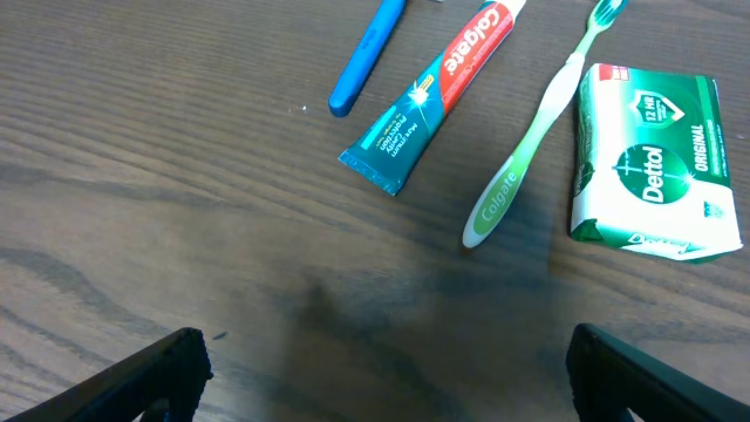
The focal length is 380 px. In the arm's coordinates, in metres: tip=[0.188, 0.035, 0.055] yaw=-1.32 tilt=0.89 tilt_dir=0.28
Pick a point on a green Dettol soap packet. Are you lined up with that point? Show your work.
Green Dettol soap packet: at (652, 189)
Going straight down, the gripper lands at: (379, 362)
Error right in the image ≈ 0.110 m
Error up in the image ≈ 0.063 m
Image right, in the arm's axes = (cos(yaw), sin(yaw)) = (cos(-1.32), sin(-1.32)) = (0.248, -0.969)
Image up, in the arm's axes = (-sin(yaw), cos(yaw)) = (0.969, 0.248)
Move = error right × image right + error up × image up = 0.110 × (0.248, -0.969) + 0.063 × (0.969, 0.248) = (0.088, -0.091) m
New position = tip + move = (0.188, 0.035) + (0.088, -0.091) = (0.276, -0.056) m
Distance to move = √(0.088² + (-0.091)²) = 0.127 m
Lined up (within 0.02 m)? 0.127 ≥ 0.02, so no
